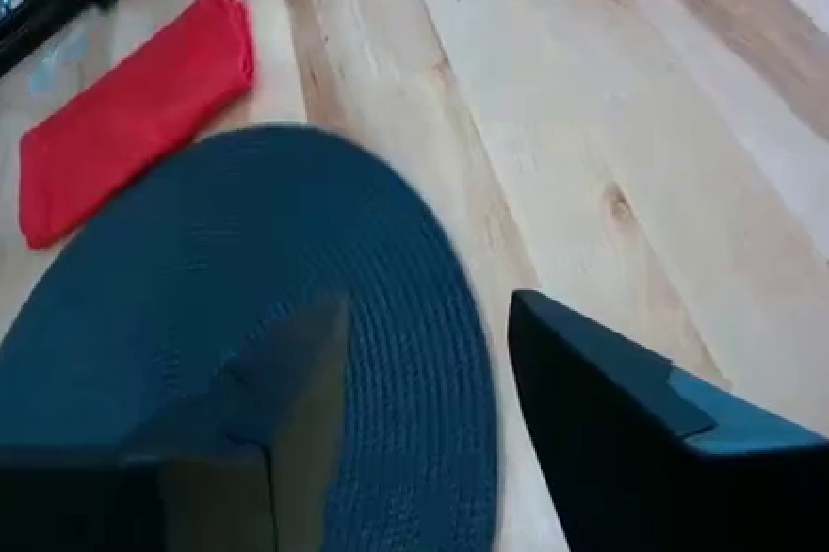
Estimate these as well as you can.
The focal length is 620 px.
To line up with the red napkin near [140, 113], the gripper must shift left.
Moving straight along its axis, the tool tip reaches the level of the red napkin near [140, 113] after 0.360 meters.
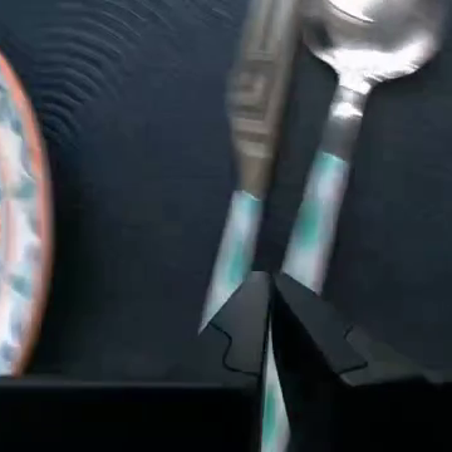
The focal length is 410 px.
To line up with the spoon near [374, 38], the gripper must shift right.
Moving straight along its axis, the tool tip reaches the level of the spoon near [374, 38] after 0.054 meters.
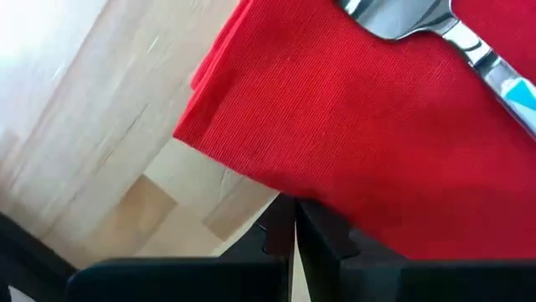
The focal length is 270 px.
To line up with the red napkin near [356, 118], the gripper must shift right.
